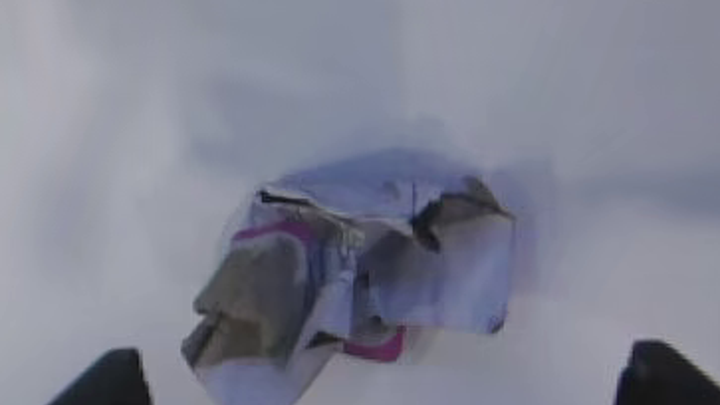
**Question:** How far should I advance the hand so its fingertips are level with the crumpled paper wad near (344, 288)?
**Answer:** 34mm.

